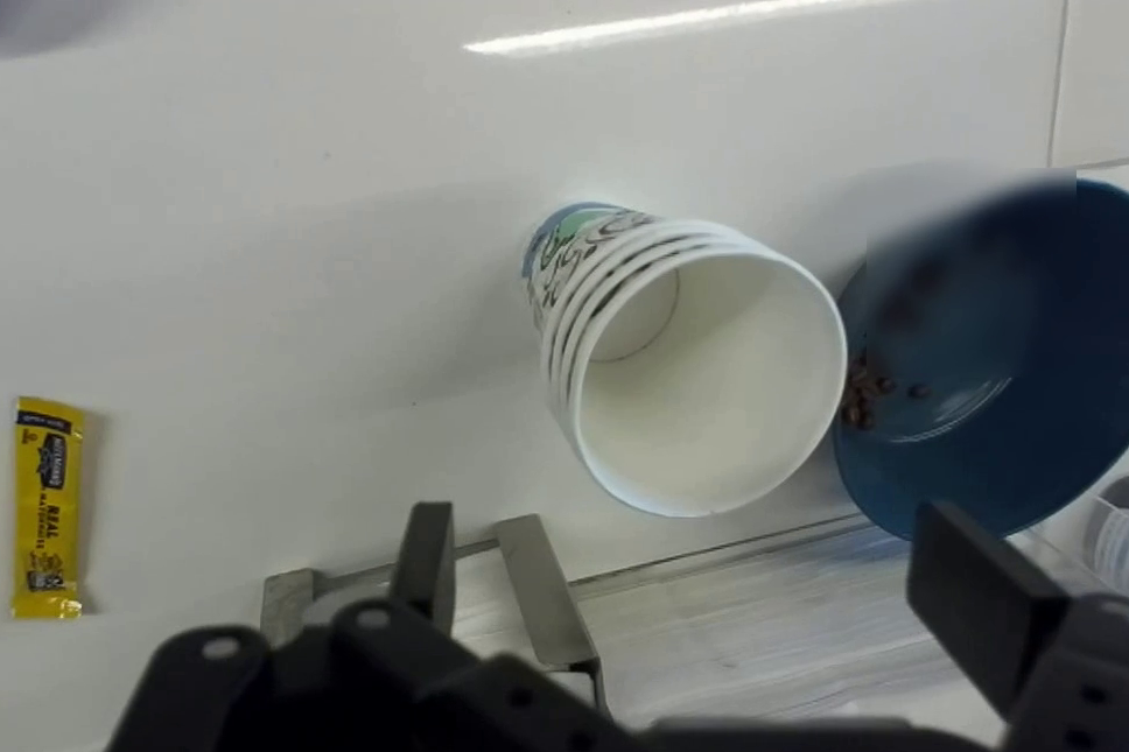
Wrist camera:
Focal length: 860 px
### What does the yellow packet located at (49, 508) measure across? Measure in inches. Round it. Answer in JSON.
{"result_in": 1}

